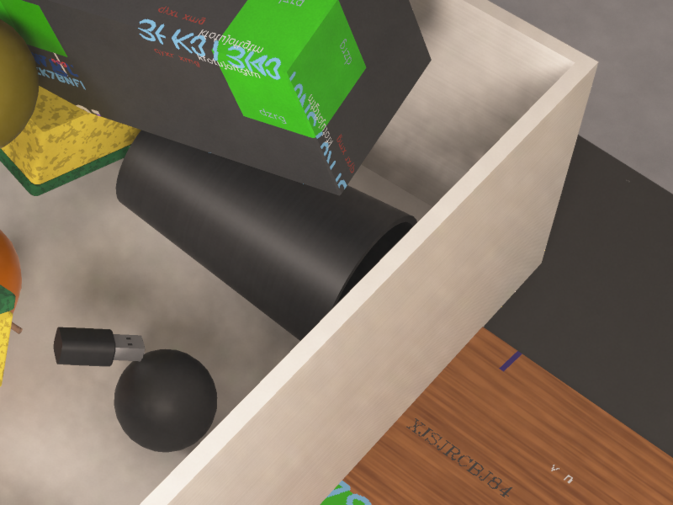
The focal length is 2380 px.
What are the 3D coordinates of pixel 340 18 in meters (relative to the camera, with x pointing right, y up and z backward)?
(0.001, 0.084, -0.857)

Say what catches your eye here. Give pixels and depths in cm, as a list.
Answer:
- ball [166, 401]: 90.0 cm
- plug [95, 347]: 89.8 cm

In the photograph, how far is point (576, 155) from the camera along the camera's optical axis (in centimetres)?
107.0

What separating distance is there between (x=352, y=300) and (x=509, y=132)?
10.8cm

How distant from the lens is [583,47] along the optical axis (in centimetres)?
201.1

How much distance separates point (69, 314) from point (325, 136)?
158mm

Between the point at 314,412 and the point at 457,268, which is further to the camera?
the point at 457,268

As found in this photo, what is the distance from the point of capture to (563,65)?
93.7 centimetres

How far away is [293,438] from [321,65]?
0.440 ft

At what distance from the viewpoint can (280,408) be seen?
81.8cm

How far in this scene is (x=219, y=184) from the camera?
94.7cm

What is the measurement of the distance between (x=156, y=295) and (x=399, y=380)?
116mm

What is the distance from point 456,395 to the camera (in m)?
0.968

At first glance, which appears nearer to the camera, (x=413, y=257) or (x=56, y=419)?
(x=413, y=257)

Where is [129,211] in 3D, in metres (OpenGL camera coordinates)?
(-0.088, 0.017, -1.009)

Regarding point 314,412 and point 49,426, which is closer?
point 314,412

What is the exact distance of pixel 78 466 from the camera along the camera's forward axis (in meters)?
0.919

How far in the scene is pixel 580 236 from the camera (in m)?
1.037
